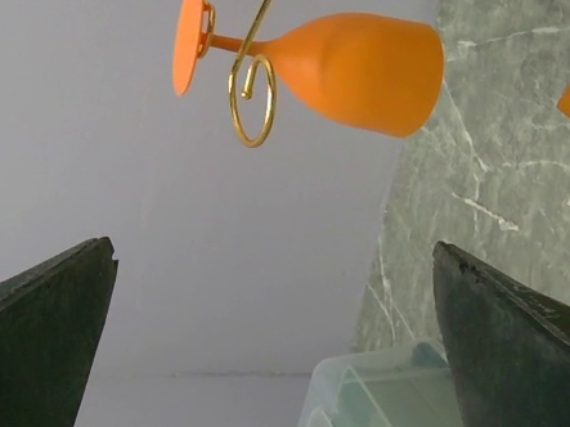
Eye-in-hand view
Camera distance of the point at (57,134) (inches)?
22.9
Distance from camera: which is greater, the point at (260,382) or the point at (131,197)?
point at (260,382)
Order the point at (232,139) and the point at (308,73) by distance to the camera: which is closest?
point at (308,73)
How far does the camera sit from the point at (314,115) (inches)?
26.3
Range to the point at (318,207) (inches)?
28.0
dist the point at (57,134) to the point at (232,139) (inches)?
7.4
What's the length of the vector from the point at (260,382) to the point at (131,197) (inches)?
12.0
